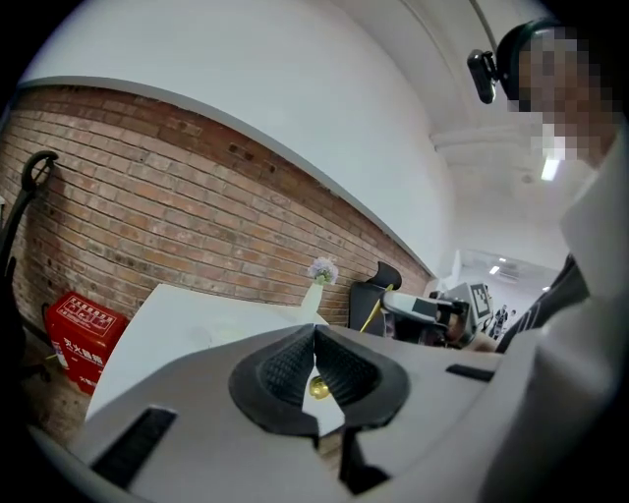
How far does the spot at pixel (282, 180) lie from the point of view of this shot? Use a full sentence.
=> The camera's distance to the spot at pixel (282, 180) comes out to 66.0 centimeters.
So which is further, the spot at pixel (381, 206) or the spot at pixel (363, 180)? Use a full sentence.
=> In terms of distance to the camera, between the spot at pixel (381, 206) and the spot at pixel (363, 180) the larger belongs to the spot at pixel (381, 206).
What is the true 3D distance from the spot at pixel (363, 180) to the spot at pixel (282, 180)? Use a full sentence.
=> The spot at pixel (363, 180) and the spot at pixel (282, 180) are 42.8 centimeters apart.
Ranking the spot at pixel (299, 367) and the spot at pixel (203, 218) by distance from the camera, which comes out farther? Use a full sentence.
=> Measured from the camera, the farther of the spot at pixel (299, 367) and the spot at pixel (203, 218) is the spot at pixel (203, 218).
